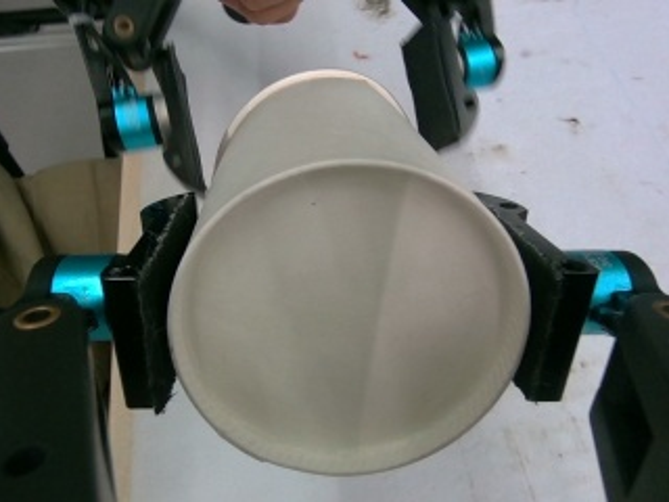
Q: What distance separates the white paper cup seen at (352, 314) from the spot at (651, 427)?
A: 4.4 cm
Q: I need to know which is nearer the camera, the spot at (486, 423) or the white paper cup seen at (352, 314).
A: the white paper cup seen at (352, 314)
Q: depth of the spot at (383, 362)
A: 8.3 cm
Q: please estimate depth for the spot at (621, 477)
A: 7.2 cm
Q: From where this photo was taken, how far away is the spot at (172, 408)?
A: 19.9 cm
